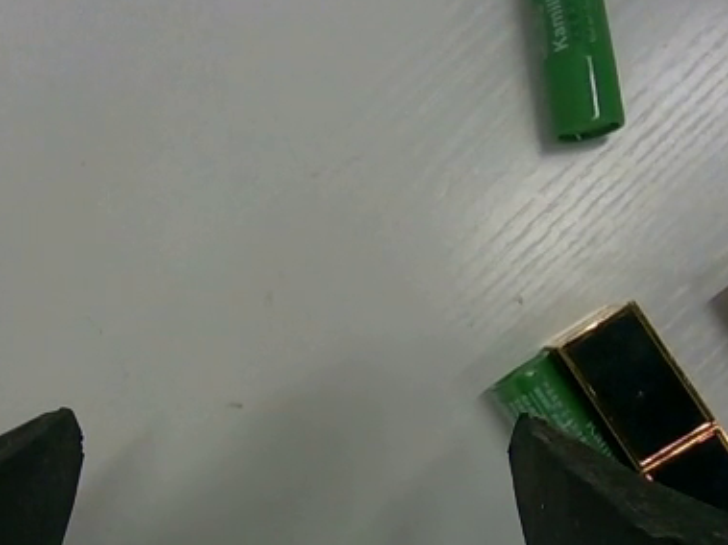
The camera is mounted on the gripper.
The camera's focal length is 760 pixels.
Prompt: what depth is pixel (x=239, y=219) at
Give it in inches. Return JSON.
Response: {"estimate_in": 8.9}

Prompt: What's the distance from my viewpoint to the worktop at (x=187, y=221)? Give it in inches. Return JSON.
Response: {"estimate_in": 8.9}

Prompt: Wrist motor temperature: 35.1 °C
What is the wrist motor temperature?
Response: The wrist motor temperature is 35.1 °C.

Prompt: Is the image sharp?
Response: No, the image is rather soft and grainy.

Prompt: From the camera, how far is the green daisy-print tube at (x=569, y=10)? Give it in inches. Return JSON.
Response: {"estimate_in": 8.0}

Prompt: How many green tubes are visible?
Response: Two green tubes

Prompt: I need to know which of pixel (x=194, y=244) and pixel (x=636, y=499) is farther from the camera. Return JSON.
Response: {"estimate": "pixel (x=194, y=244)"}

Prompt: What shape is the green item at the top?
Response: It is a slim cylinder.

